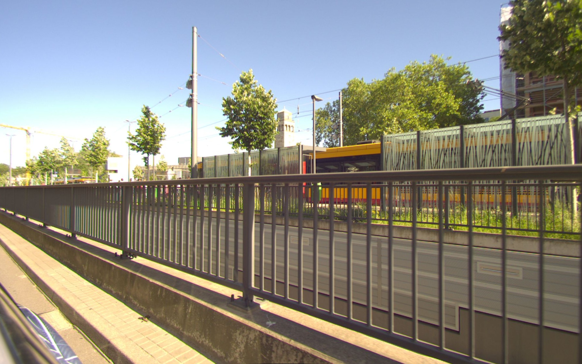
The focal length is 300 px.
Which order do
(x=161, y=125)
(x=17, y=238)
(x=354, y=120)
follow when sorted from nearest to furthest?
(x=17, y=238) < (x=161, y=125) < (x=354, y=120)

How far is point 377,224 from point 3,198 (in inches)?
567

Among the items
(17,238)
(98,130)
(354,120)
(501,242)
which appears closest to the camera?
(501,242)

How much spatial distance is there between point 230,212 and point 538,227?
950cm

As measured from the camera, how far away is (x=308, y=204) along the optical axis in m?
13.0

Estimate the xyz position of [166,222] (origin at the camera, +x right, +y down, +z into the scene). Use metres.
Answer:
(-5.75, 1.95, 14.49)

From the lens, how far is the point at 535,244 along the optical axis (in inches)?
219

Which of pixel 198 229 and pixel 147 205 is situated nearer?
pixel 147 205

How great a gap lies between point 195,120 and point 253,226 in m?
8.47

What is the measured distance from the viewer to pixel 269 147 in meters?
12.8

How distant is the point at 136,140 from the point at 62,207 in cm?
1419

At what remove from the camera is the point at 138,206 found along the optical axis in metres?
3.71

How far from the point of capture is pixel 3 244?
7.29 m

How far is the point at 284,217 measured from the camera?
9546mm

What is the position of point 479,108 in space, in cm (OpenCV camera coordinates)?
(2944, -1072, 4600)

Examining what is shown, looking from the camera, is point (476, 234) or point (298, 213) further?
point (298, 213)

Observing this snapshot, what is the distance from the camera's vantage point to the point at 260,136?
12.4m

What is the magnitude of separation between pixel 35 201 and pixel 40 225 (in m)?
1.23

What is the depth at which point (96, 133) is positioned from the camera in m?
26.6

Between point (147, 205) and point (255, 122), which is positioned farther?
point (255, 122)

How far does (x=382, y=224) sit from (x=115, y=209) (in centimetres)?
592

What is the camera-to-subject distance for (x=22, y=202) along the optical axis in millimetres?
9261

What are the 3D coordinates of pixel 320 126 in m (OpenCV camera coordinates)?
(6.50, -10.03, 57.29)
